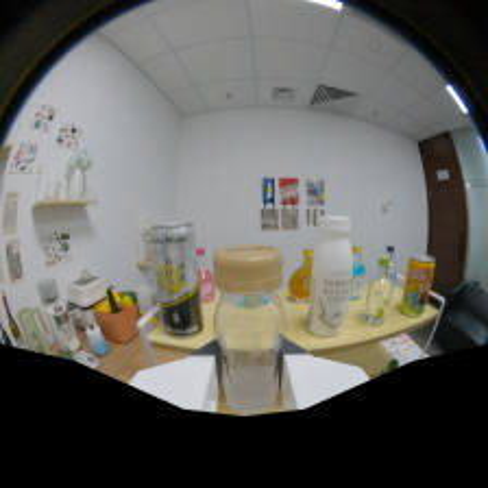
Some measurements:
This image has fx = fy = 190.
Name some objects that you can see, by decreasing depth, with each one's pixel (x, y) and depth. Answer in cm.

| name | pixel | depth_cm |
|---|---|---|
| orange basket | [118, 327] | 56.5 |
| pink bottle | [205, 279] | 32.3 |
| orange liquid bottle | [299, 284] | 31.0 |
| blue liquid bottle | [358, 269] | 29.0 |
| clear bottle with green cap | [377, 297] | 19.9 |
| black and silver can | [173, 242] | 19.4 |
| white plastic bottle | [332, 273] | 19.2 |

